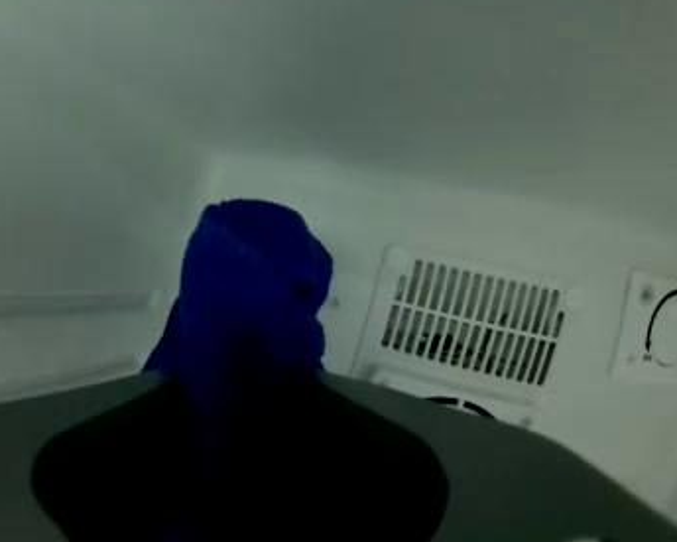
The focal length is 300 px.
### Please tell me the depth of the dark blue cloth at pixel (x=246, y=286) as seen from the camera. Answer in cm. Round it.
about 8 centimeters

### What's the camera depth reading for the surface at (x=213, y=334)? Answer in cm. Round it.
about 7 centimeters

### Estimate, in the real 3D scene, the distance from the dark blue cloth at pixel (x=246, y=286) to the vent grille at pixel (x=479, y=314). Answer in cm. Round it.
about 12 centimeters

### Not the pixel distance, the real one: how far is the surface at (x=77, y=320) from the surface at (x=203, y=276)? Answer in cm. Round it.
about 9 centimeters

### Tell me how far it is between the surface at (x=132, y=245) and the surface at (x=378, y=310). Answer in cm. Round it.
about 13 centimeters

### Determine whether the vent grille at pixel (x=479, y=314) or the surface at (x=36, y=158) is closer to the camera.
the surface at (x=36, y=158)

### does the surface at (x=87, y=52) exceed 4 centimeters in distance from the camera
yes

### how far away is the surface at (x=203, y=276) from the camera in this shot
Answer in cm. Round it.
about 8 centimeters

